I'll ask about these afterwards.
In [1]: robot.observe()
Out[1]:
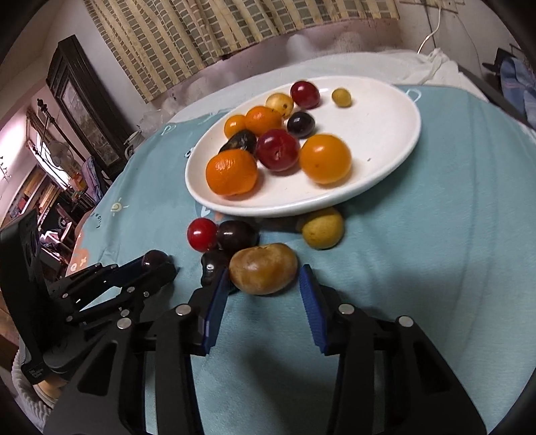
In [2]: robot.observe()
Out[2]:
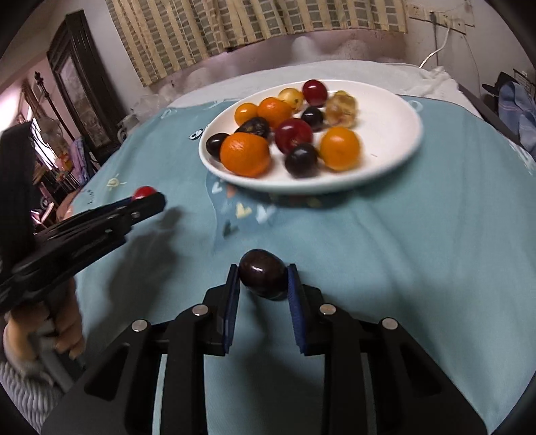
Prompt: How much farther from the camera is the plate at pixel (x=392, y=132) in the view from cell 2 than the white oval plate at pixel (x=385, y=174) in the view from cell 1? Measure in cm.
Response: 8 cm

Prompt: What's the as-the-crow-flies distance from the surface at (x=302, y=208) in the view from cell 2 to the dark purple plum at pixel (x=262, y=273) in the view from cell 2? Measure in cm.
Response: roughly 7 cm

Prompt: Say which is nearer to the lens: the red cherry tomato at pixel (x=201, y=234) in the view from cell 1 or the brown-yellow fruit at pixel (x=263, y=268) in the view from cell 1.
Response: the brown-yellow fruit

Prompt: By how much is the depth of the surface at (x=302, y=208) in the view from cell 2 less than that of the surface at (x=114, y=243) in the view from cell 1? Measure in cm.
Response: 9 cm

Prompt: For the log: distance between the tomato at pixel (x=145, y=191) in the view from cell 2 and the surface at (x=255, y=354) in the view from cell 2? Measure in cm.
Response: roughly 16 cm

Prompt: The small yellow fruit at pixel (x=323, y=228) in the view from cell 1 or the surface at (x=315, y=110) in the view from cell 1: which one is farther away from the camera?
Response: the surface at (x=315, y=110) in the view from cell 1

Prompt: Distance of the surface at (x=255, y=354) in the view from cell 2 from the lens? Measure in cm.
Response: roughly 11 cm

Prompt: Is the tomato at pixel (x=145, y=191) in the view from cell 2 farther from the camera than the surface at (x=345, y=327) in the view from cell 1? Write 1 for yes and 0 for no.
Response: 1

